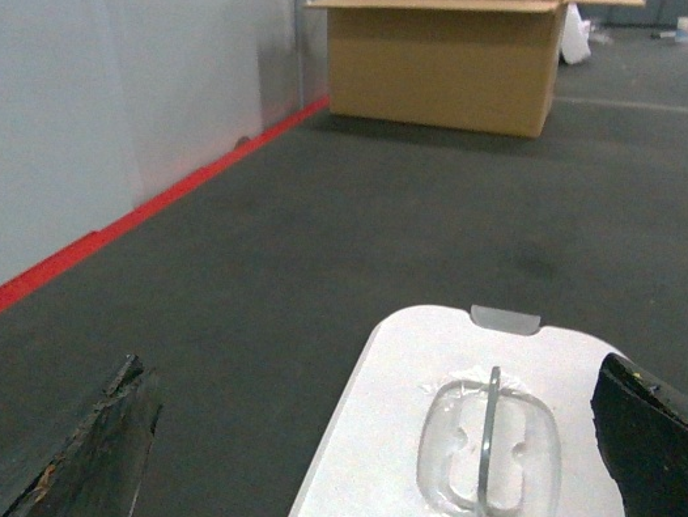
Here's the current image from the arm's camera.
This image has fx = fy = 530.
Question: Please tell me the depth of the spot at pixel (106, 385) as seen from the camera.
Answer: 8.5cm

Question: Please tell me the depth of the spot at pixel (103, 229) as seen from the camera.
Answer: 75.0cm

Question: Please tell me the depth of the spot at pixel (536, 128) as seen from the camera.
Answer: 105.2cm

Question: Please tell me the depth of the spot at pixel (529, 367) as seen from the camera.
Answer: 45.8cm

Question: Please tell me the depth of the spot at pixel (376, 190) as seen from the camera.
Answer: 84.1cm

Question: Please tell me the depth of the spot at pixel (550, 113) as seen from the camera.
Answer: 122.0cm

